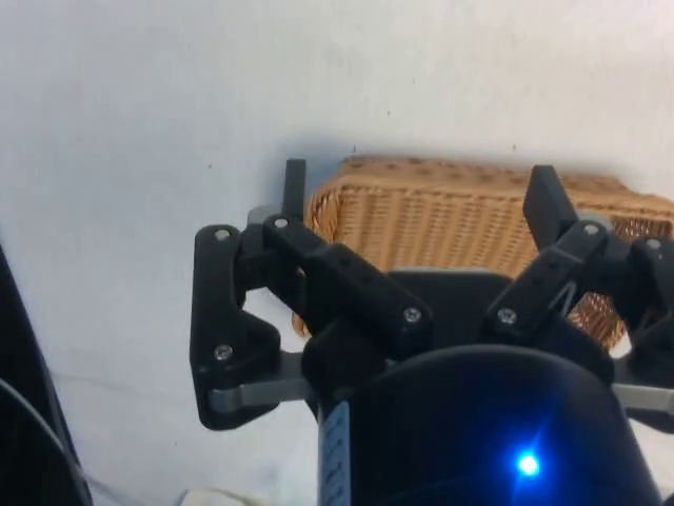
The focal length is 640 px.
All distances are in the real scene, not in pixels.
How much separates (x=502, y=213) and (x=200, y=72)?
0.881ft

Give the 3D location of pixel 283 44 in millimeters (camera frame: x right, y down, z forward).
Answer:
(-38, -151, 441)

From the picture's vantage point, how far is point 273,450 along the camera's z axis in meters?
0.798

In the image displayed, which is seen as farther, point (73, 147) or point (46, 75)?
point (73, 147)

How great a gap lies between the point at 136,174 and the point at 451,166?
247 millimetres

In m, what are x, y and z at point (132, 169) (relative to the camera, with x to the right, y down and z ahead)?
(-0.162, -0.075, 0.505)

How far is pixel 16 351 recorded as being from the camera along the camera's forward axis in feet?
2.122

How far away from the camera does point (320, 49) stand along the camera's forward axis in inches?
17.52

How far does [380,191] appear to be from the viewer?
44.4 cm

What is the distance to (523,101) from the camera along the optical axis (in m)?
0.480

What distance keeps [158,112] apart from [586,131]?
0.325 m

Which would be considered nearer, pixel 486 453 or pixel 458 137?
pixel 486 453

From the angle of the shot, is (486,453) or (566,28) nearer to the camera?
(486,453)

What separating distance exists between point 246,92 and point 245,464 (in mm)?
521

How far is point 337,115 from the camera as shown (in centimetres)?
48.0

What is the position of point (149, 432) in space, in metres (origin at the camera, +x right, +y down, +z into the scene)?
(-0.223, 0.198, 0.758)

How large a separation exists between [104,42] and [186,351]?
328mm

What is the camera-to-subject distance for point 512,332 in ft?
0.419

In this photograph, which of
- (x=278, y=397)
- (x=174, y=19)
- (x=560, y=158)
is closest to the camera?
(x=278, y=397)

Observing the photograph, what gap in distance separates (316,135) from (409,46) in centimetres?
9.5

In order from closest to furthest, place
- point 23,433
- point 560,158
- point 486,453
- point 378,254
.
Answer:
1. point 486,453
2. point 560,158
3. point 378,254
4. point 23,433

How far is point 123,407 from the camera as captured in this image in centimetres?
72.0

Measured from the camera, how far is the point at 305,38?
439mm
